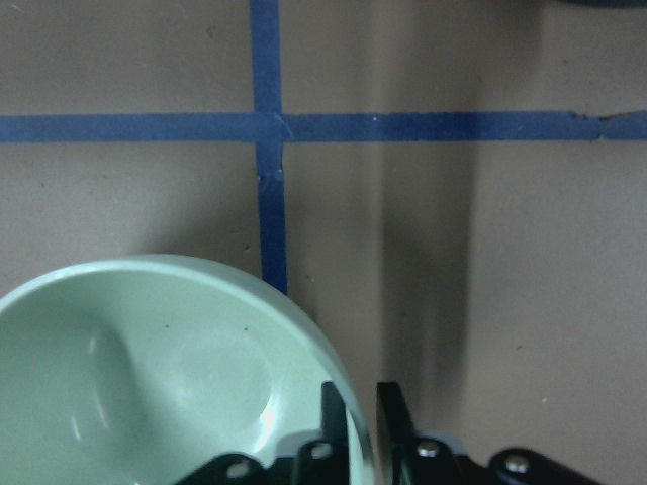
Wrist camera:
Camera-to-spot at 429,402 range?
192 mm
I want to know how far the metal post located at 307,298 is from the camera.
no metal post in view
